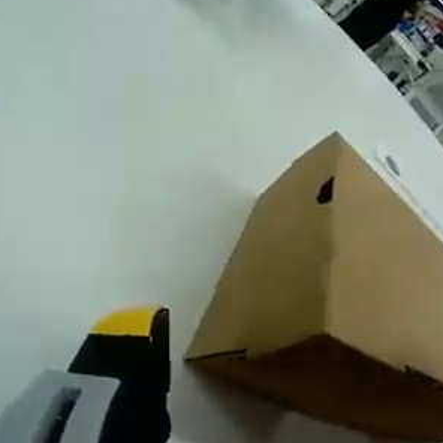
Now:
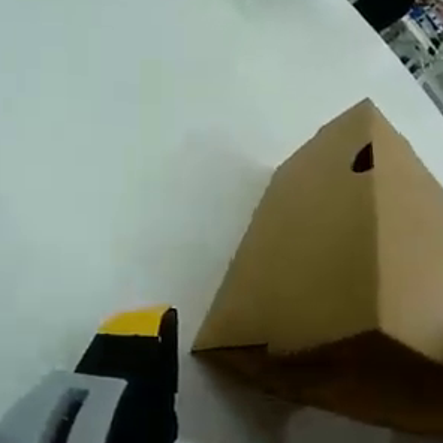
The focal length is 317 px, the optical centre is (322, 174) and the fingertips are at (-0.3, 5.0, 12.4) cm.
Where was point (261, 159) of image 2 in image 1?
[245, 186]
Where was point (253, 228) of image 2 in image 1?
[238, 252]
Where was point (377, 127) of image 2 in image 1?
[343, 160]
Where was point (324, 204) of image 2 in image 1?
[290, 231]
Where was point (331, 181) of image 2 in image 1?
[300, 211]
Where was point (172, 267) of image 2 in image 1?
[163, 285]
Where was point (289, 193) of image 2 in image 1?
[267, 222]
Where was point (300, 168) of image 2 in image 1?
[276, 198]
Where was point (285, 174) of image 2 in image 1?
[264, 202]
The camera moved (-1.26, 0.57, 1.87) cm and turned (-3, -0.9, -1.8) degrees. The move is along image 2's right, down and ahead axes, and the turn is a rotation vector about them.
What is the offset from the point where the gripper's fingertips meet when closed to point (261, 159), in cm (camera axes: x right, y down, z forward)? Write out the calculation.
Same point in image 1: (245, 186)
Lens distortion: small
With the camera's turn undone = (245, 186) rotated by (3, 0.9, 1.8) degrees = (250, 167)
Parallax in x = 250 - 261 = -11 px
Pixels from centre = 250 - 322 = -72 px
Depth = (focal length * move right - pixels from centre * move ahead) / parallax = (317 * (-1.26) - (-72) * 1.87) / (-11) = (-399.42 - (-134.64)) / (-11) = -264.78 / (-11) = 24.1 cm
Right of the camera = (x - centre x) * depth / focal length = (261 - 322) * 24.1 / 317 = -4.6 cm
Down from the camera = (y - centre y) * depth / focal length = (159 - 174) * 24.1 / 317 = -1.1 cm
From the fingertips = (right, down, depth) - fingertips = (-4.6, -1.1, 24.1) - (-0.3, 5.0, 12.4) = (-4.3, -6.1, 11.7) cm
Between the fingers? no
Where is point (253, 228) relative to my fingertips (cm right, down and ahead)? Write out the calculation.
Same point in image 1: (238, 252)
Lens distortion: too large to triangulate
Depth ~ 18.1 cm
Right of the camera = (x - centre x) * depth / focal length = (253 - 322) * 18.1 / 317 = -3.9 cm
Down from the camera = (y - centre y) * depth / focal length = (228 - 174) * 18.1 / 317 = 3.1 cm
From the fingertips = (right, down, depth) - fingertips = (-3.9, 3.1, 18.1) - (-0.3, 5.0, 12.4) = (-3.6, -1.9, 5.7) cm
Between the fingers? no
